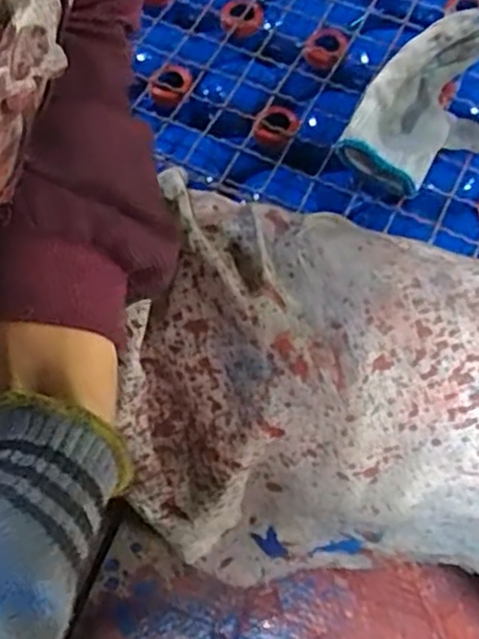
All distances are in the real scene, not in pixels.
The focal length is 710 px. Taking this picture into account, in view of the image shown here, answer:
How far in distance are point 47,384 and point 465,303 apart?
210 millimetres

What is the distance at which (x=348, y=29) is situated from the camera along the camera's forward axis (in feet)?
2.299

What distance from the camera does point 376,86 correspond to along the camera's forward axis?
0.602 m

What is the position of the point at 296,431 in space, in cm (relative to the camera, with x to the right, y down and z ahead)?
(3.0, 6.0, 38.2)

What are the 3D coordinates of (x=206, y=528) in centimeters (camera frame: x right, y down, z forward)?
(-2.0, 12.8, 43.4)

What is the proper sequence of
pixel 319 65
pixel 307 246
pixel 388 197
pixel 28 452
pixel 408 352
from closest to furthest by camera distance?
pixel 28 452
pixel 408 352
pixel 307 246
pixel 388 197
pixel 319 65

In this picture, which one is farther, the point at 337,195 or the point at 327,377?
the point at 337,195

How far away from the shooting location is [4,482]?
0.731ft

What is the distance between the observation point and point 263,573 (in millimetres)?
516

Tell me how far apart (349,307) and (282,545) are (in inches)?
7.95

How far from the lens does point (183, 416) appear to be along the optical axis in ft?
1.325

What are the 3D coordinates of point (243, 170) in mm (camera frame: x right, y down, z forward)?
(3, -130, 631)

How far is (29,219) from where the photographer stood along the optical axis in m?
0.278

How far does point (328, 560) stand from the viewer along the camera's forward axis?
49.2cm

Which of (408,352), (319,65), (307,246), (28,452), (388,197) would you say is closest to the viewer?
(28,452)

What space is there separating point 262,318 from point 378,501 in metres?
0.127

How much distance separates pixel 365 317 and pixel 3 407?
181 millimetres

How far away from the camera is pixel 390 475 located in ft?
1.247

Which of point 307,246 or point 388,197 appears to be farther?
point 388,197

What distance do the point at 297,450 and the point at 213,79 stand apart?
426 mm

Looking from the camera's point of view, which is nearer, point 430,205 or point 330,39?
point 430,205

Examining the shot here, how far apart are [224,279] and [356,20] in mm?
471

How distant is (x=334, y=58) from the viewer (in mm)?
686
